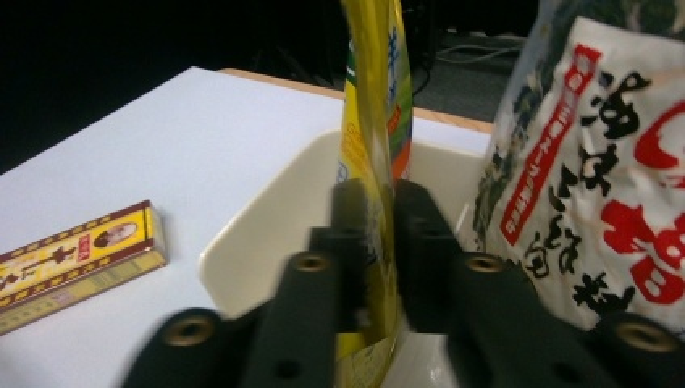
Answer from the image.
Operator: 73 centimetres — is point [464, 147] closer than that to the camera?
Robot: Yes
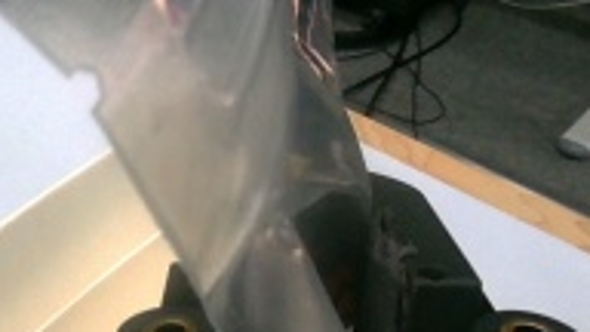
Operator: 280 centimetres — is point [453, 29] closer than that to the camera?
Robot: Yes
